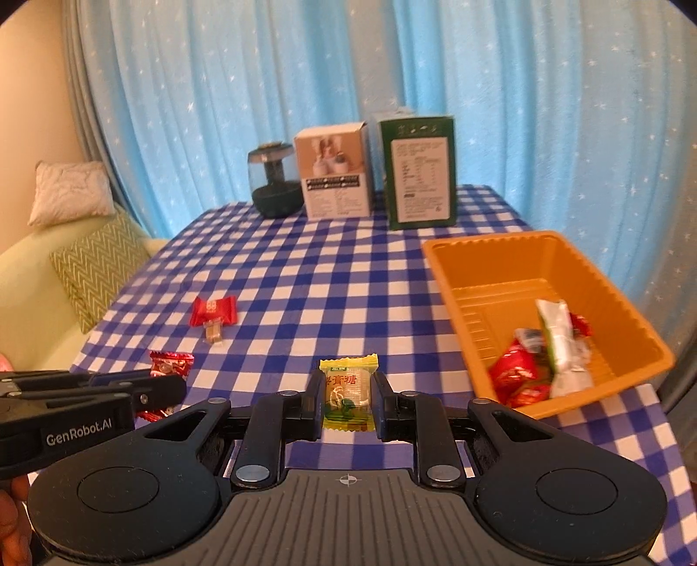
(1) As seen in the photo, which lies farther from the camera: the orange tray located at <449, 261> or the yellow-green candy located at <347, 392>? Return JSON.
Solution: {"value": "orange tray"}
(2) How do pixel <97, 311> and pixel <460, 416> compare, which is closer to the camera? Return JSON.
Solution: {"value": "pixel <460, 416>"}
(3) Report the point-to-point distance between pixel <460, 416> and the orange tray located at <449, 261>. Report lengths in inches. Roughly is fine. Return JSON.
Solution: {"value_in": 14}
